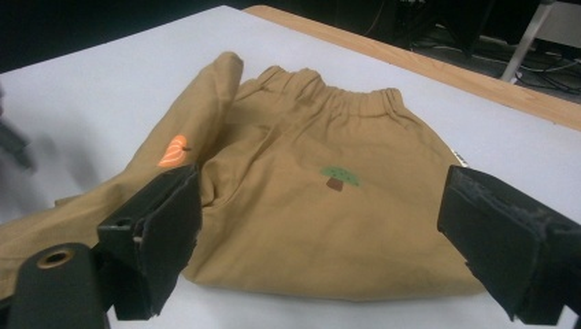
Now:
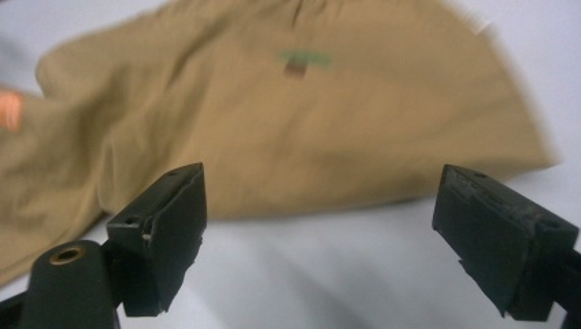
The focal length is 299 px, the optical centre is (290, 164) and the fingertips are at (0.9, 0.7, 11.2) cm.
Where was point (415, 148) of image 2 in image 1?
[417, 259]
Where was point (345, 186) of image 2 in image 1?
[363, 282]
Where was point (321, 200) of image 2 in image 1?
[344, 292]
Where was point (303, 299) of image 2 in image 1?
out of view
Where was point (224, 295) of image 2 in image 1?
out of view
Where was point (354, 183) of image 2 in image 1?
[371, 281]
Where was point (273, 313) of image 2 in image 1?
out of view
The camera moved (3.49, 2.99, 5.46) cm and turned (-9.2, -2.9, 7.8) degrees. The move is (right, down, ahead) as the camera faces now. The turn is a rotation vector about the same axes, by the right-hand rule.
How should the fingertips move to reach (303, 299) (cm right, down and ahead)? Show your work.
Same point in image 1: out of view, so can't triangulate
Estimated depth ≈ 12.4 cm
Right of the camera = (x - centre x) * depth / focal length = (303 - 290) * 12.4 / 299 = 0.5 cm
Down from the camera = (y - centre y) * depth / focal length = (299 - 164) * 12.4 / 299 = 5.6 cm
From the fingertips = (right, down, depth) - fingertips = (0.5, 5.6, 12.4) - (0.9, 0.7, 11.2) = (-0.4, 4.9, 1.2) cm
Would closing now pinch that exact spot? no
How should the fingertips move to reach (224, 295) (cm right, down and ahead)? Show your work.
Same point in image 1: out of view, so can't triangulate
Estimated depth ≈ 13.0 cm
Right of the camera = (x - centre x) * depth / focal length = (224 - 290) * 13.0 / 299 = -2.9 cm
Down from the camera = (y - centre y) * depth / focal length = (295 - 164) * 13.0 / 299 = 5.7 cm
From the fingertips = (right, down, depth) - fingertips = (-2.9, 5.7, 13.0) - (0.9, 0.7, 11.2) = (-3.8, 5.0, 1.8) cm
Would closing now pinch that exact spot? no
